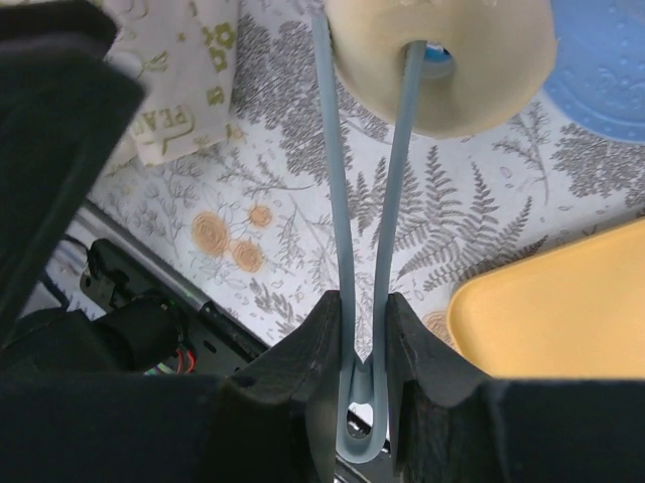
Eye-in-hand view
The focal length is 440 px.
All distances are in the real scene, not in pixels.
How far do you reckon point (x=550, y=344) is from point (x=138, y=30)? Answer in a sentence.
The segment joining point (x=550, y=344) and point (x=138, y=30) has a length of 336 millimetres.
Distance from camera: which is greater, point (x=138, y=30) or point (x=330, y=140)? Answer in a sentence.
For point (x=138, y=30) versus point (x=330, y=140), the deeper object is point (x=138, y=30).
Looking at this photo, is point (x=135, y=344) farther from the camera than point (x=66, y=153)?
yes
